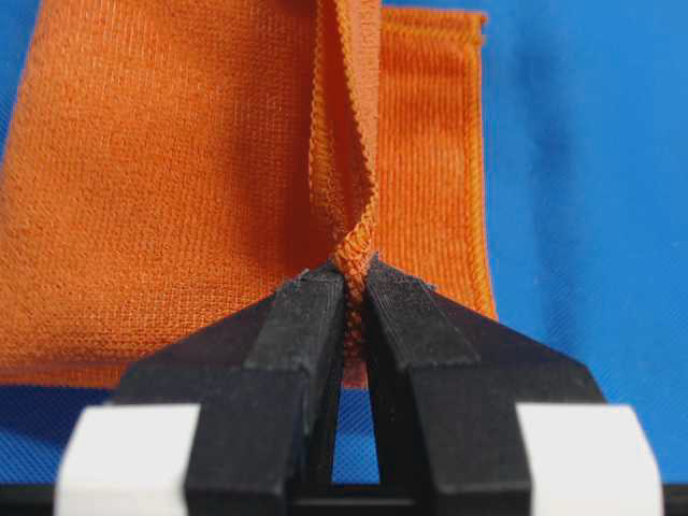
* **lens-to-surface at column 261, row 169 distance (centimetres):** 19
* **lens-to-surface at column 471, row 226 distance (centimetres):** 21
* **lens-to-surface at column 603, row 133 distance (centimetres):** 23
